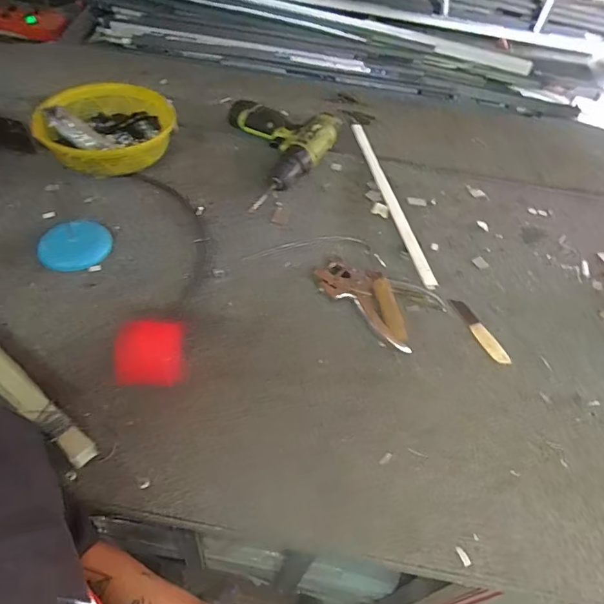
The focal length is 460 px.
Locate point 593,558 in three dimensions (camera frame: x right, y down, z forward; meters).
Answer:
(0.261, 0.230, 0.415)

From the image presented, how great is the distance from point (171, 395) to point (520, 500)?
35.5cm

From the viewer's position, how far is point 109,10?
4.364 ft

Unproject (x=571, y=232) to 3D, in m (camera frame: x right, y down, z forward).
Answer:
(0.415, -0.107, 0.714)

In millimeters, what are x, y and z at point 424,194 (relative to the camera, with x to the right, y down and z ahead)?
(191, -168, 726)

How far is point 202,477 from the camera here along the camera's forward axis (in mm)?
425

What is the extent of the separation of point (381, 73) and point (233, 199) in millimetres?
1080

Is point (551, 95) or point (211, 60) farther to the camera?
point (551, 95)

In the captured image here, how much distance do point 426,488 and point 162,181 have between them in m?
0.533

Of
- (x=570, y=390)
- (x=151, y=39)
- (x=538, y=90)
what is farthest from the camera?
(x=538, y=90)

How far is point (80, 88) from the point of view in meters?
0.676

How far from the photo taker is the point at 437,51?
1.574 meters

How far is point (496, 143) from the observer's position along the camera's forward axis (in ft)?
2.796

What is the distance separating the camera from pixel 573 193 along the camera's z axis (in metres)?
0.783

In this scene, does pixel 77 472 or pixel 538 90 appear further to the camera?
pixel 538 90

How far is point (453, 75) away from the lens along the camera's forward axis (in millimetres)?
1573

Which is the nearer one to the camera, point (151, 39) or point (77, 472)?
point (77, 472)

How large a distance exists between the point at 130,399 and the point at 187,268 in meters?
0.183

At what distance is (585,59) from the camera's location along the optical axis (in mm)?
1683

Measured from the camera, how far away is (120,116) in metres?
0.694

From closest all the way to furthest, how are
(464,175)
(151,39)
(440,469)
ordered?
(440,469)
(464,175)
(151,39)

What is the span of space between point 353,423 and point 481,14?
1.964 meters

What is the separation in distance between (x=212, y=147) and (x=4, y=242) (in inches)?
13.09
